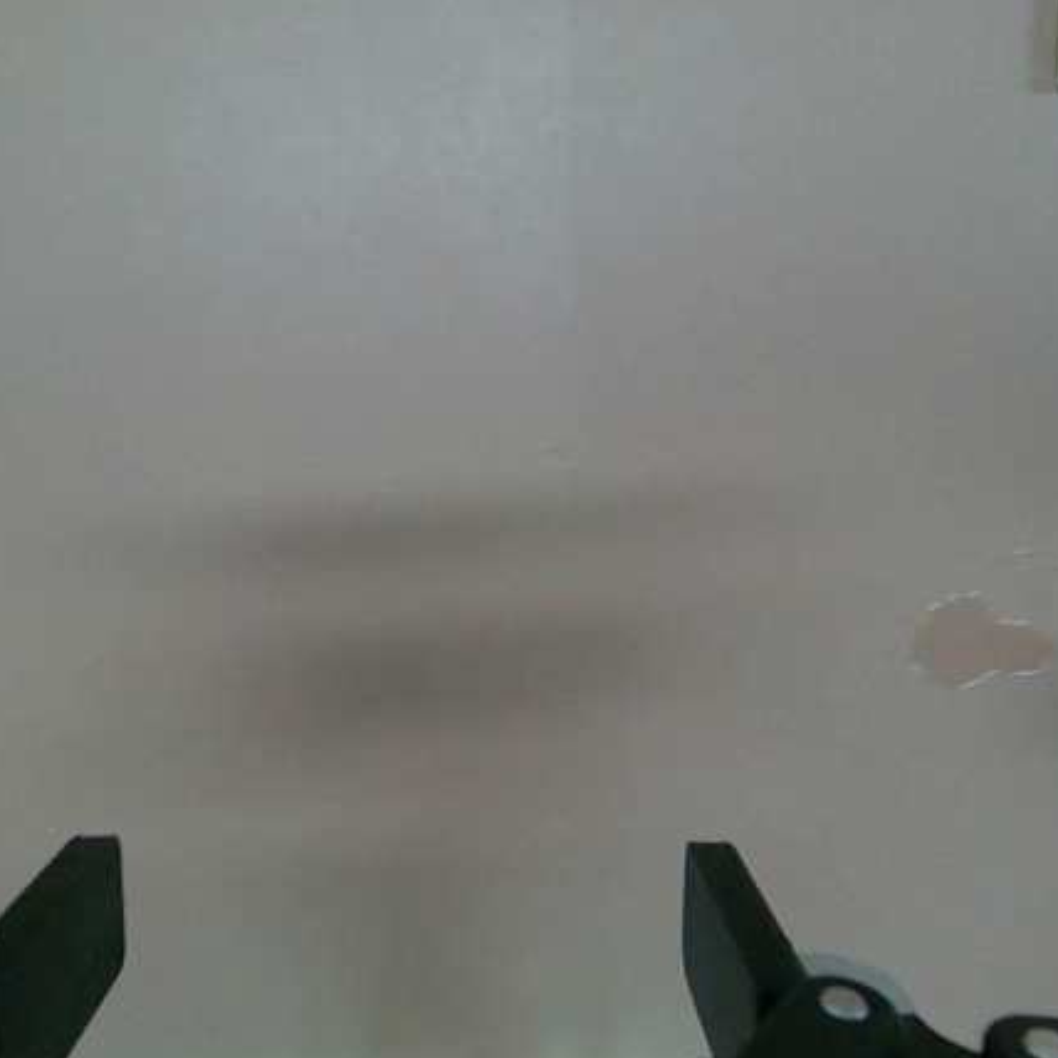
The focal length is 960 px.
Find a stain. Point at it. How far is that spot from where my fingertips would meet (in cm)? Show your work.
Where the fingertips would meet: at (407, 865), depth ≈ 16.4 cm
Stain: at (962, 641), depth ≈ 55.8 cm
Forward = object depth - fingertip depth = 55.8 - 16.4 = 39.4 cm
Right of the fingertips ≈ 30.1 cm
Down from the fingertips ≈ 1.9 cm
Total distance = √(forward² + right² + down²) = √(39.4² + 30.1² + 1.9²) = 49.6 cm
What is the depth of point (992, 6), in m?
0.487
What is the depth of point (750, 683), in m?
0.562
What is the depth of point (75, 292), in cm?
51.2
